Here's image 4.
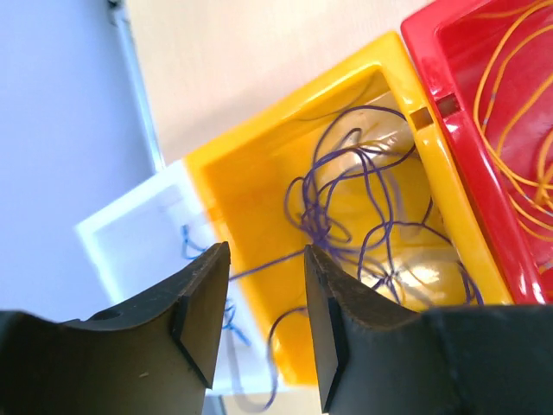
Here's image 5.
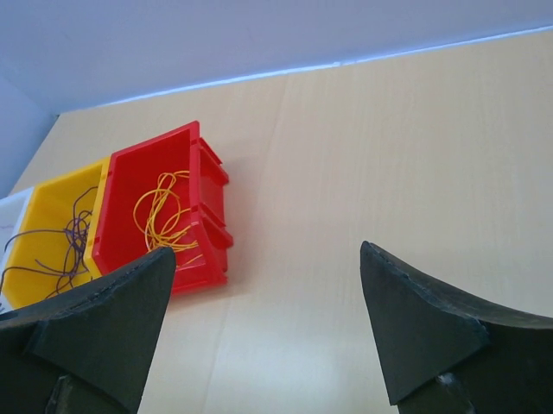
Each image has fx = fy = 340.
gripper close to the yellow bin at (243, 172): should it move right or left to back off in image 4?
right
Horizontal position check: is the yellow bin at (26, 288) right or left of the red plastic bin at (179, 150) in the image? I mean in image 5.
left
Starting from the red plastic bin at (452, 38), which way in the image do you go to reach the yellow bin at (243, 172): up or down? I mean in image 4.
down
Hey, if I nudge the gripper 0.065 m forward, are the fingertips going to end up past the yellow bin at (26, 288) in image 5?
no
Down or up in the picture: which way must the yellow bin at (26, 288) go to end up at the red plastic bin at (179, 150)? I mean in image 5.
up
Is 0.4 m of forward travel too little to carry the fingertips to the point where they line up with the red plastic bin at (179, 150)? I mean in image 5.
no
